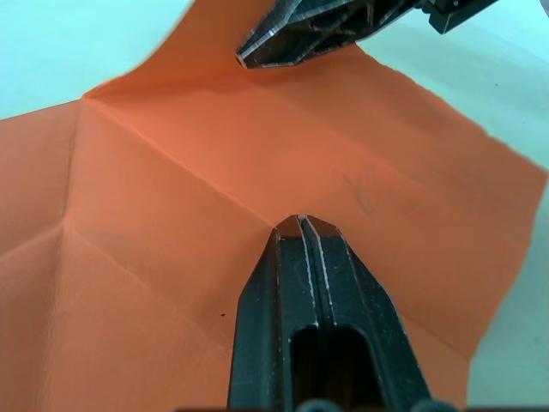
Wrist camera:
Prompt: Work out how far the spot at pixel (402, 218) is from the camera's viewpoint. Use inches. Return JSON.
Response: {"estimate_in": 4.4}

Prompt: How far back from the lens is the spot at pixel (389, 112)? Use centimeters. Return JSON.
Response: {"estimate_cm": 14.6}

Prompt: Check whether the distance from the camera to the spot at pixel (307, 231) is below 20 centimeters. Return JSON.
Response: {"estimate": true}

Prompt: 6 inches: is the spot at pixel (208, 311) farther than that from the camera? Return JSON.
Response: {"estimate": false}

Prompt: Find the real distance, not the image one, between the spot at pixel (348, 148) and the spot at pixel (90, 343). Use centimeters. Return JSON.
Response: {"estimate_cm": 9.9}

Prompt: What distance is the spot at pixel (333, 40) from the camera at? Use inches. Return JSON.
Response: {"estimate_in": 4.5}

